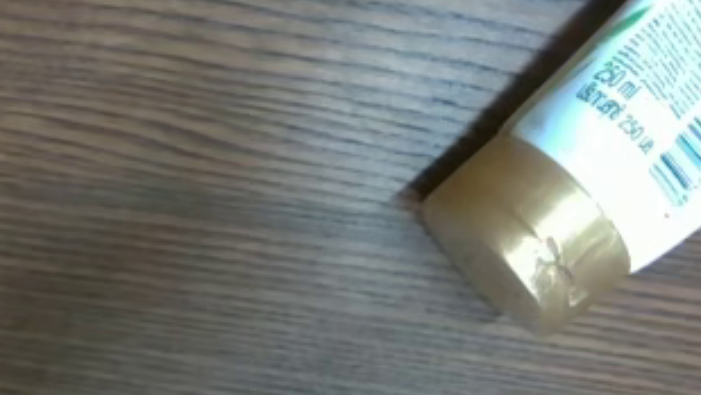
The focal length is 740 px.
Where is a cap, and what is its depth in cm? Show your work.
Position in the image: (525, 230)
Endpoints: (467, 165), (586, 304)
Apparent span = √((586 − 467)² + (304 − 165)²) = 183 px
Real span ≈ 4.5 cm
Distance = focal length × real span / apparent span = 740 × 4.5 / 183 = 18.2 cm
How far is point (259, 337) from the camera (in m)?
0.22
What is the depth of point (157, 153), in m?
0.21
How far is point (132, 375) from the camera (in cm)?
22.7
